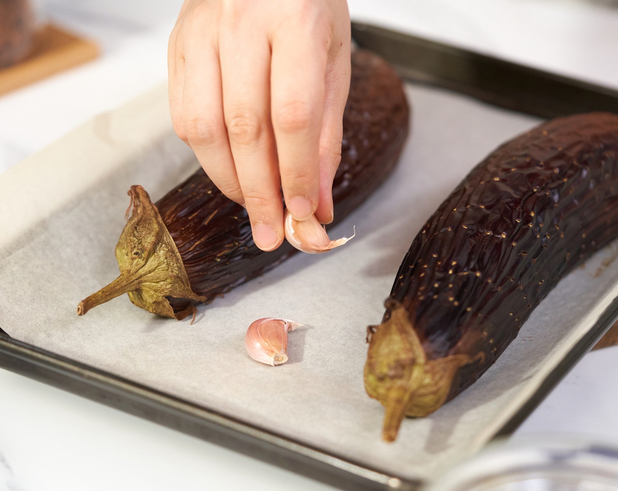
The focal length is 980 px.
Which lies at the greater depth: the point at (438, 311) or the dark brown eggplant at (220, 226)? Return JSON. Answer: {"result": "dark brown eggplant at (220, 226)"}
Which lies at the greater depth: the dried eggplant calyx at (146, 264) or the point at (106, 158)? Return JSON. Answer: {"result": "point at (106, 158)"}
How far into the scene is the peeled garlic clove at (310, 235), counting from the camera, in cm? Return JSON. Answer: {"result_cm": 42.3}
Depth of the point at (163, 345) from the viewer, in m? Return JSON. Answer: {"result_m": 0.446}
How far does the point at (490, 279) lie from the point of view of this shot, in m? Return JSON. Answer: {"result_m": 0.424}
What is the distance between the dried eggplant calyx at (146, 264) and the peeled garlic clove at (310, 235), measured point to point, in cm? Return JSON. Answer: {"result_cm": 7.9}
